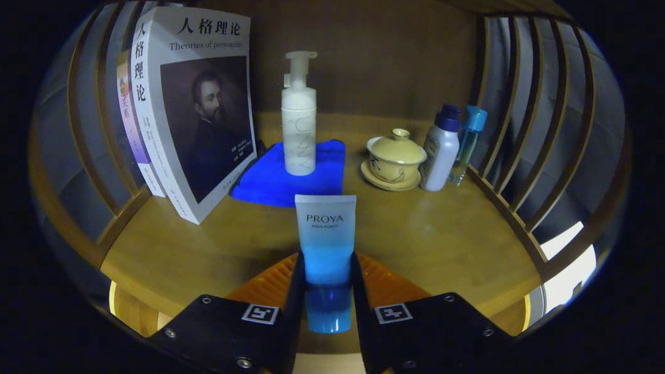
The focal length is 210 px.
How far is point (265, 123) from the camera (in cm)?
33.5
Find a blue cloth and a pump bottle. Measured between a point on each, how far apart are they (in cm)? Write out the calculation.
Blue cloth: at (270, 181), depth ≈ 24.3 cm
Pump bottle: at (298, 121), depth ≈ 22.8 cm
Difference in the image plane ≈ 8.7 cm
Depth difference = 24.3 − 22.8 = 1.5 cm
Total distance = √(difference in the image plane² + depth difference²) = √(8.7² + 1.5²) = 8.8 cm
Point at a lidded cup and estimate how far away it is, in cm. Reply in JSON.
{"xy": [395, 159], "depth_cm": 23.5}
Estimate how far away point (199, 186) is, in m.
0.20
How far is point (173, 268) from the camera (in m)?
0.14
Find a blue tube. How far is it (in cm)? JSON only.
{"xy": [325, 248], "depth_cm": 12.3}
